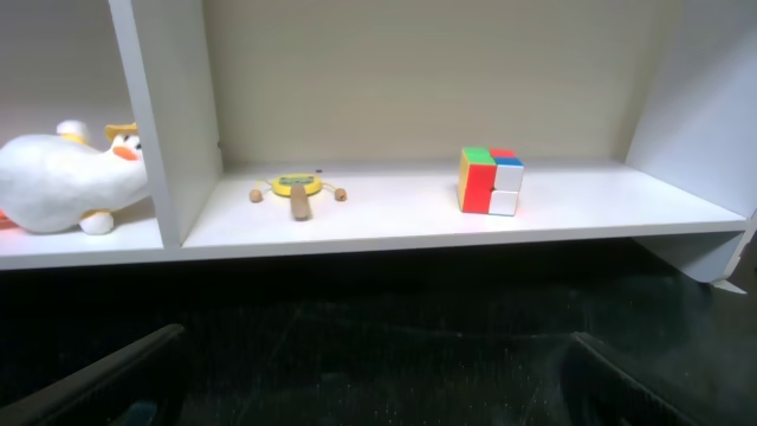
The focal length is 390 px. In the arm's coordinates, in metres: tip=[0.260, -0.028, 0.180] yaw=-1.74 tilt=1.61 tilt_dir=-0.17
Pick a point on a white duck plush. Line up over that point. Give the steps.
White duck plush: at (59, 184)
Spot straight below the gripper: below the image
Offset right in the image ≈ -0.242 m
Offset up in the image ≈ 0.189 m
Image right, in the arm's axes = (cos(yaw), sin(yaw)) = (cos(-1.74), sin(-1.74)) = (-0.168, -0.986)
Image up, in the arm's axes = (-sin(yaw), cos(yaw)) = (0.986, -0.168)
Move = offset right · image right + offset up · image up = -0.242 · (-0.168, -0.986) + 0.189 · (0.986, -0.168) = (0.227, 0.207) m
Target = tip + move = (0.260, -0.028) + (0.227, 0.207) = (0.487, 0.179) m
Distance to move = √(0.227² + 0.207²) = 0.307 m
Lined up already (within 0.02 m)? 0.307 ≥ 0.02, so no
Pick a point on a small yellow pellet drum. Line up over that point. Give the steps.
Small yellow pellet drum: at (296, 193)
Spot straight below the gripper: below the image
Offset right in the image ≈ -0.083 m
Offset up in the image ≈ 0.268 m
Image right, in the arm's axes = (cos(yaw), sin(yaw)) = (cos(-1.74), sin(-1.74)) = (-0.168, -0.986)
Image up, in the arm's axes = (-sin(yaw), cos(yaw)) = (0.986, -0.168)
Move = offset right · image right + offset up · image up = -0.083 · (-0.168, -0.986) + 0.268 · (0.986, -0.168) = (0.278, 0.037) m
Target = tip + move = (0.260, -0.028) + (0.278, 0.037) = (0.538, 0.009) m
Distance to move = √(0.278² + 0.037²) = 0.280 m
Lined up already (within 0.02 m)? 0.280 ≥ 0.02, so no
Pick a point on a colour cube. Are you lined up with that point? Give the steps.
Colour cube: at (490, 181)
Spot straight below the gripper: below the image
Offset right in the image ≈ 0.099 m
Offset up in the image ≈ 0.260 m
Image right, in the arm's axes = (cos(yaw), sin(yaw)) = (cos(-1.74), sin(-1.74)) = (-0.168, -0.986)
Image up, in the arm's axes = (-sin(yaw), cos(yaw)) = (0.986, -0.168)
Move = offset right · image right + offset up · image up = 0.099 · (-0.168, -0.986) + 0.260 · (0.986, -0.168) = (0.240, -0.141) m
Target = tip + move = (0.260, -0.028) + (0.240, -0.141) = (0.500, -0.169) m
Distance to move = √(0.240² + (-0.141)²) = 0.278 m
Lined up (within 0.02 m)? 0.278 ≥ 0.02, so no
